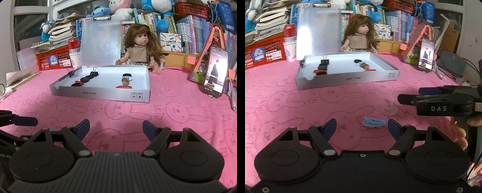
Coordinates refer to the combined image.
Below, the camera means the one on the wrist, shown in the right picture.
What is the direct line distance between the surface at (354, 18) and the shallow white box at (347, 78)?
(a) 228 millimeters (b) 895 millimeters (c) 360 millimeters (d) 568 millimeters
=> (c)
I'd like the distance from the camera to the surface at (409, 100).
(a) 75 millimeters (b) 117 millimeters (c) 48 millimeters (d) 183 millimeters
=> (d)
From this vantage point, how far off is the shallow white box at (347, 78)?
(a) 108 millimeters (b) 67 millimeters (c) 280 millimeters (d) 173 millimeters
=> (c)
What's the distance to the surface at (278, 78) from the camera position?
(a) 290 millimeters (b) 134 millimeters
=> (a)
Is it the case that the surface at (364, 152) lies farther from the camera than the surface at (354, 18)?
(a) No (b) Yes
=> (a)
At what distance from the camera does the surface at (436, 16) appear?
(a) 188 millimeters (b) 335 millimeters (c) 1065 millimeters (d) 597 millimeters
=> (d)
Now find how far the surface at (436, 16) is from the surface at (300, 88).
(a) 1057 millimeters (b) 549 millimeters
=> (a)
